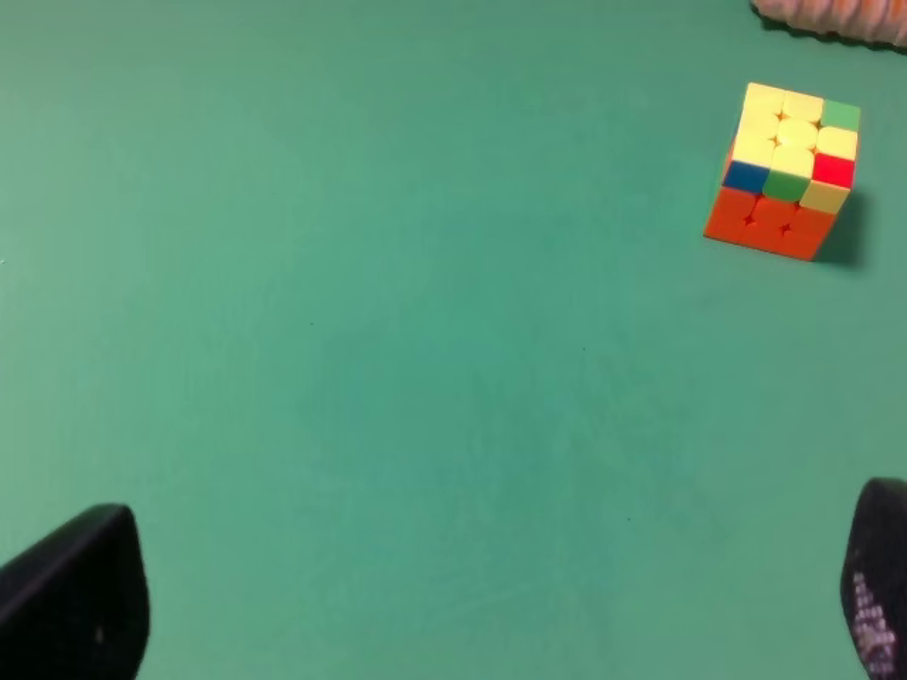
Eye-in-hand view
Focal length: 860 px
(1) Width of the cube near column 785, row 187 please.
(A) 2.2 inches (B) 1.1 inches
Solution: (A) 2.2 inches
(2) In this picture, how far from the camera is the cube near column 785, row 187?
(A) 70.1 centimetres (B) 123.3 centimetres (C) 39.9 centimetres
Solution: (C) 39.9 centimetres
